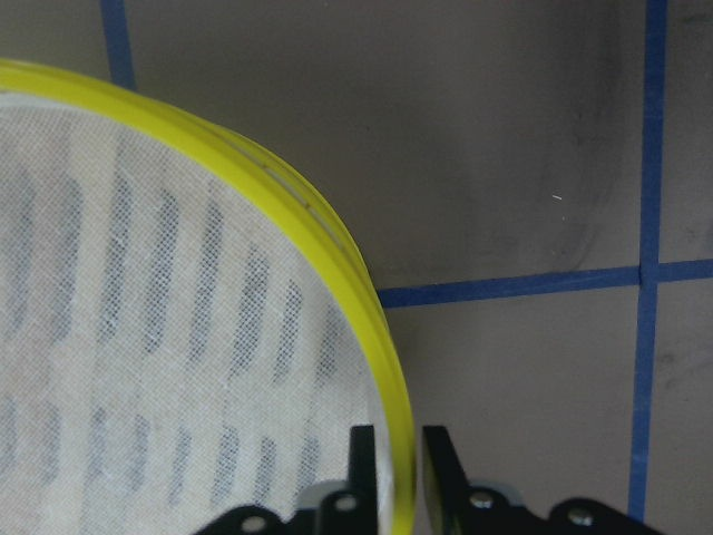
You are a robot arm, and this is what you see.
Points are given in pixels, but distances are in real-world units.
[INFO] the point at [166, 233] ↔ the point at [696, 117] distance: 245 mm.
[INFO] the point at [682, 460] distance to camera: 283 mm.
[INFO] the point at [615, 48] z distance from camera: 236 mm.
